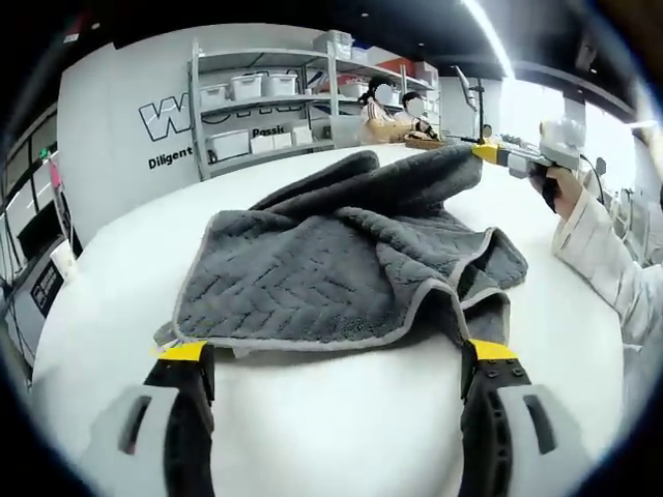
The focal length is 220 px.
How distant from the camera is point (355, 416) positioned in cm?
9.8

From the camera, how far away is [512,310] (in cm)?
14.6

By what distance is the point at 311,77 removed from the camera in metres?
2.393

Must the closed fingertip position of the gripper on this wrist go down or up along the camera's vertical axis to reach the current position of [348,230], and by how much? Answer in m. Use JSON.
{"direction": "up", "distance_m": 0.070}

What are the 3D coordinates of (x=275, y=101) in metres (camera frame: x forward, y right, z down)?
(1.937, -0.660, -1.600)

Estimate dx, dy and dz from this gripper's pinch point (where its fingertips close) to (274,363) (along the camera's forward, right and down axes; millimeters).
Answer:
(6, -39, 28)

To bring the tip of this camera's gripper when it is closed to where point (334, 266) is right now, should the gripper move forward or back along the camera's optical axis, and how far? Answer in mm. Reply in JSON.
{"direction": "forward", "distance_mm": 70}

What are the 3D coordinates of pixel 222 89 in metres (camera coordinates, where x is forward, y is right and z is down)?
(1.456, -1.072, -1.505)

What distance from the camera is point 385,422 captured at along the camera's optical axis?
0.303 feet

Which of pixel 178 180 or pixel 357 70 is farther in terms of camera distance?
pixel 357 70

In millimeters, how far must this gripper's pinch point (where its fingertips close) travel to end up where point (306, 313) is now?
36

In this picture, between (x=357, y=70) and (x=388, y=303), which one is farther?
(x=357, y=70)

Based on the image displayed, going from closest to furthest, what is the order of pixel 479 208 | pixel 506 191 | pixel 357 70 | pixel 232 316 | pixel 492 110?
pixel 232 316
pixel 479 208
pixel 506 191
pixel 357 70
pixel 492 110

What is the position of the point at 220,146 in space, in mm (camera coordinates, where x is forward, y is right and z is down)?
(1763, -1130, -1000)

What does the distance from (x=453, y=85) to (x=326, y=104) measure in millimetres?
4328

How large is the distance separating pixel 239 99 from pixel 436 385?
2.211m

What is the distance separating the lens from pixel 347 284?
17.7 cm

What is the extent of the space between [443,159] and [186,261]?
1.254 ft

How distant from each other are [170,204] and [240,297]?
602 mm

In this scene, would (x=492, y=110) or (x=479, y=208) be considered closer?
(x=479, y=208)

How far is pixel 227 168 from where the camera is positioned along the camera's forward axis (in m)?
2.142

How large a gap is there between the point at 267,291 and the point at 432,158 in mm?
262

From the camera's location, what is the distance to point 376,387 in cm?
11.4

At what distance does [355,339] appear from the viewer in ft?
0.458

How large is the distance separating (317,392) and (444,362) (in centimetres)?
8.6

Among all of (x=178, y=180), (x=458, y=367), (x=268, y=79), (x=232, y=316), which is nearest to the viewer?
(x=458, y=367)

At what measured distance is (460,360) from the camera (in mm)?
119
